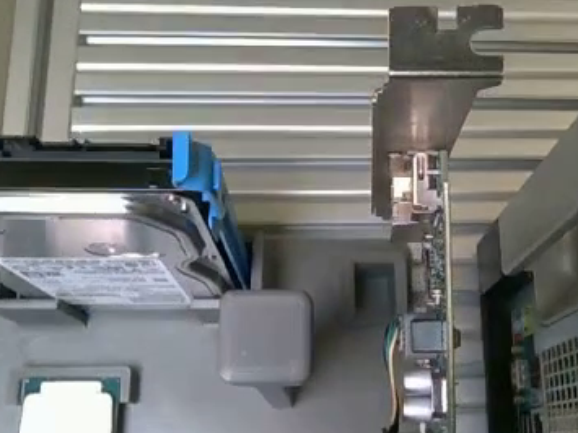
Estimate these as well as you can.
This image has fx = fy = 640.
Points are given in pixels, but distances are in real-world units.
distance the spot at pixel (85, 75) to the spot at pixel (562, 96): 28.5 centimeters
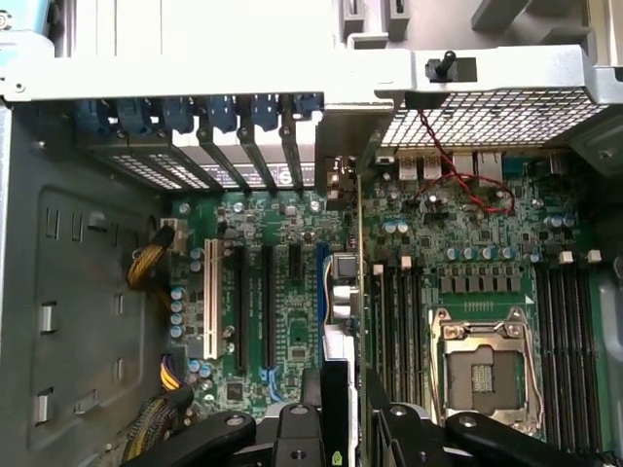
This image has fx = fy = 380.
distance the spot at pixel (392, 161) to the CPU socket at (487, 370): 16.8 centimeters
